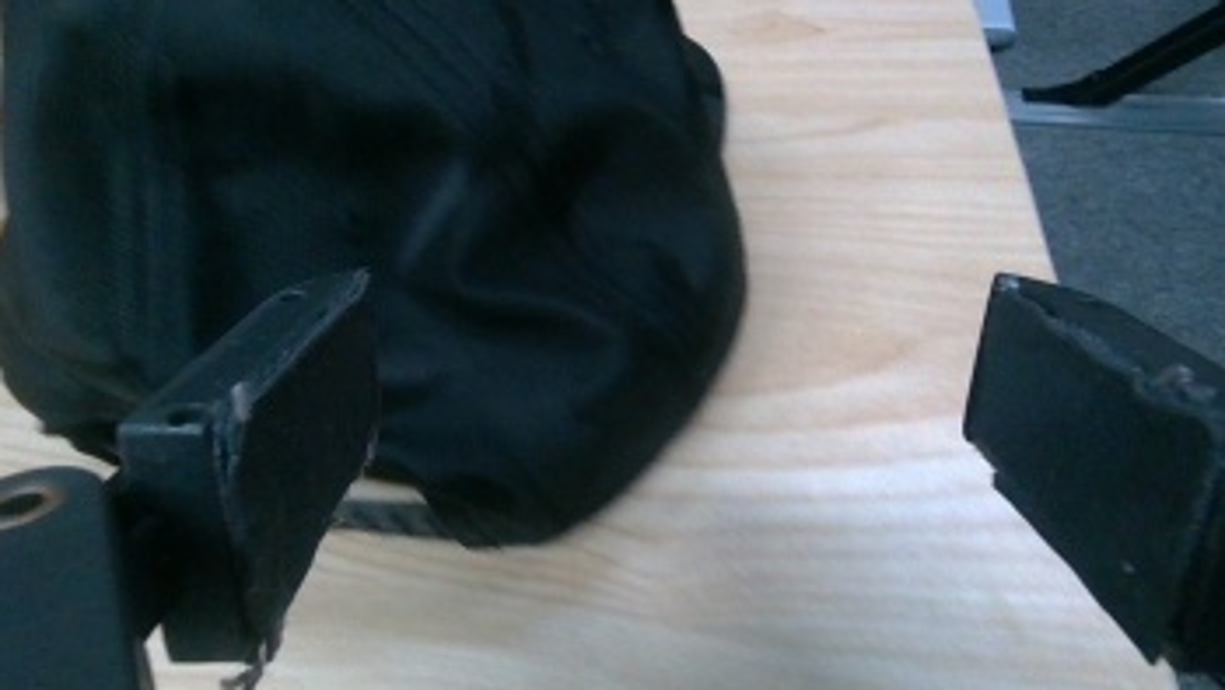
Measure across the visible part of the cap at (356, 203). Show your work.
True size: about 15.5 cm
Edges: (8, 203), (733, 203)
Size in pixels = 733 - 8 = 725 px
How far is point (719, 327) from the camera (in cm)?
18.9
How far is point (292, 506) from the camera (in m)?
0.073
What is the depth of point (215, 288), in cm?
14.6
